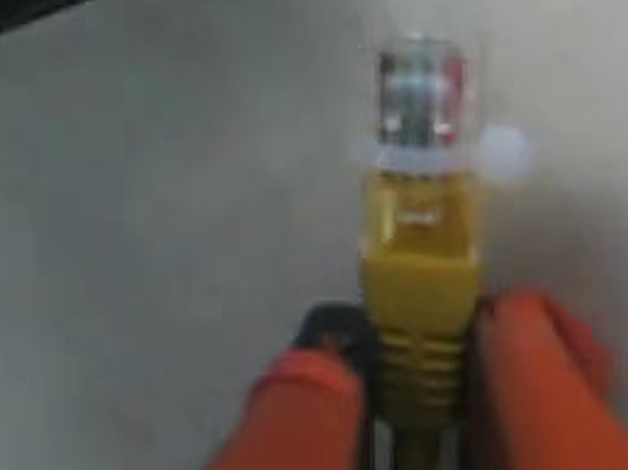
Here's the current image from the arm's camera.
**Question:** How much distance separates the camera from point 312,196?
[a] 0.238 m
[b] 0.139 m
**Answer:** [b]

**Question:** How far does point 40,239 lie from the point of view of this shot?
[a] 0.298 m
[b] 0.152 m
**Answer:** [b]

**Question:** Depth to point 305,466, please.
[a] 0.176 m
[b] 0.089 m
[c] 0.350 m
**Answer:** [b]

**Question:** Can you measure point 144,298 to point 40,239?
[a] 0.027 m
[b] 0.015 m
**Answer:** [b]

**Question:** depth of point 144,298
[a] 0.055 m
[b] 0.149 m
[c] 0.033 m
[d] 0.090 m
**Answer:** [b]

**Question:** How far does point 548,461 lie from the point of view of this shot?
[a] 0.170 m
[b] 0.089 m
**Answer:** [b]

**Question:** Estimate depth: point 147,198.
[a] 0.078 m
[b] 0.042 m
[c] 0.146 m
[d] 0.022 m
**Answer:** [c]

